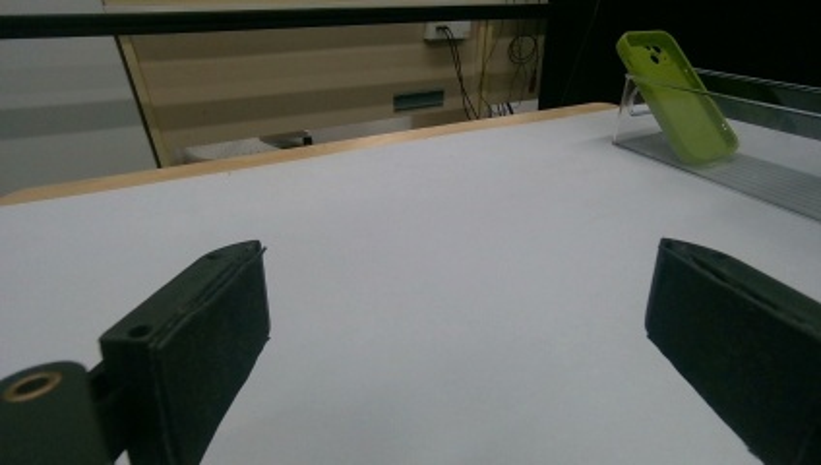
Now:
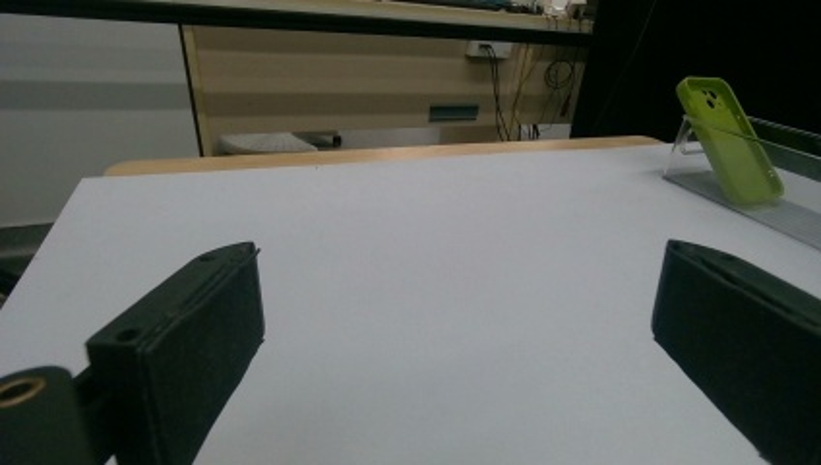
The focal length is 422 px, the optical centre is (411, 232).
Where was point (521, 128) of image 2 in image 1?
[491, 109]
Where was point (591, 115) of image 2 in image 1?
[558, 88]
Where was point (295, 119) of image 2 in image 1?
[255, 123]
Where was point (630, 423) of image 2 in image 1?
[540, 444]
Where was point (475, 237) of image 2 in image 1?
[393, 233]
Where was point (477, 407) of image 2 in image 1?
[354, 446]
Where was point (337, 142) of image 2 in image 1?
[308, 142]
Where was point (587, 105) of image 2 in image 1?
[552, 78]
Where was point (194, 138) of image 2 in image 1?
[150, 155]
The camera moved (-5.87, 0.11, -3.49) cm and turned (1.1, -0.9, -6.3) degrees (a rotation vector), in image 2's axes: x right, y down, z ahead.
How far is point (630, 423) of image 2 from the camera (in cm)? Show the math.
Same point in image 1: (540, 444)
Lens distortion: small
Without the rotation = (540, 444) rotated by (-1.1, 0.9, 6.3) degrees = (524, 469)
Shift in x = 524 - 630 = -106 px
Pixels from centre = 524 - 411 = 113 px
Depth = (focal length * move right - pixels from centre * move ahead) / shift = (422 * (-5.87) - 113 * (-3.49)) / (-106) = (-2477.14 - (-394.37)) / (-106) = -2082.77 / (-106) = 19.6 cm
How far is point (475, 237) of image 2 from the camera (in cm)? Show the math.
Same point in image 1: (393, 233)
Lens distortion: small
Without the rotation = (393, 233) rotated by (-1.1, 0.9, 6.3) degrees = (399, 239)
Shift in x = 399 - 475 = -76 px
Pixels from centre = 399 - 411 = -12 px
Depth = (focal length * move right - pixels from centre * move ahead) / shift = (422 * (-5.87) - (-12) * (-3.49)) / (-76) = (-2477.14 - 41.88) / (-76) = -2519.02 / (-76) = 33.1 cm
